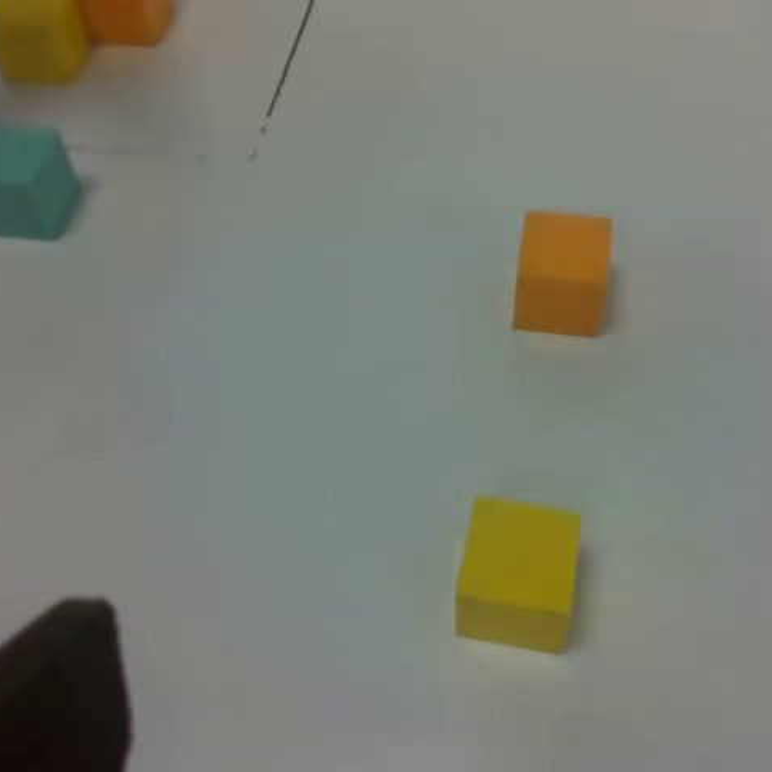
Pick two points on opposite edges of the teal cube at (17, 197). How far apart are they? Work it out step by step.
Physical size: about 5.6 cm
Edge pixels: (14, 237), (24, 127)
Apparent size = sqrt((24 - 14)^2 + (237 - 127)^2) = 110 px
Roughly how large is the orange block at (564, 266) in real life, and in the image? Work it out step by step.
Physical size: about 5.6 cm
Edge pixels: (557, 333), (570, 214)
Apparent size = sqrt((570 - 557)^2 + (333 - 214)^2) = 120 px
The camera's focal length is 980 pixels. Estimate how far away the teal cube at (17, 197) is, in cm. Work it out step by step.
Depth = focal length * physical size / apparent size = 980 * 5.6 / 110 = 49.9 cm
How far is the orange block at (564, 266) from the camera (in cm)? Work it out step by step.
Depth = focal length * physical size / apparent size = 980 * 5.6 / 120 = 45.7 cm
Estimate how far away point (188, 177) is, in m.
0.543
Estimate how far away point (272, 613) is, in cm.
38.3
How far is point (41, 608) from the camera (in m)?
0.384
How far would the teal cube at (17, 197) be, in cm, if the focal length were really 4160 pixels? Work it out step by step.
Depth = focal length * physical size / apparent size = 4160 * 5.6 / 110 = 211.8 cm
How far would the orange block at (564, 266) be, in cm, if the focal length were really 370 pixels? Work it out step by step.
Depth = focal length * physical size / apparent size = 370 * 5.6 / 120 = 17.3 cm
